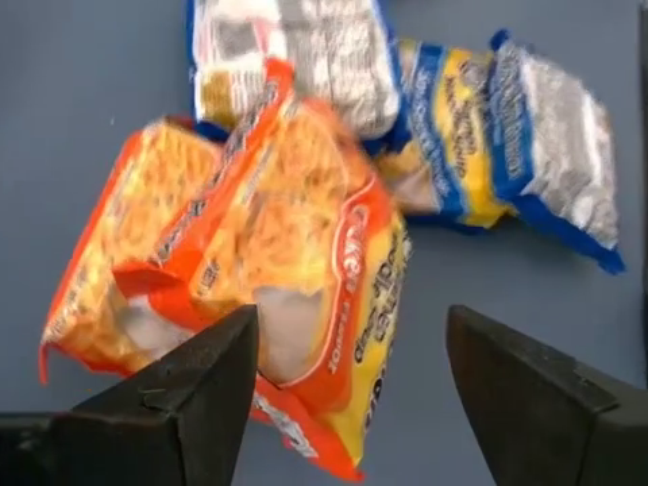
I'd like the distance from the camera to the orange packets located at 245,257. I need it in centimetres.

Approximately 12.8 cm.

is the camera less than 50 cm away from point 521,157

Yes.

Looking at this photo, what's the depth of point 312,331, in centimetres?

Approximately 13.2 cm.

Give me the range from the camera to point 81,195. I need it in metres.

Approximately 0.207 m.

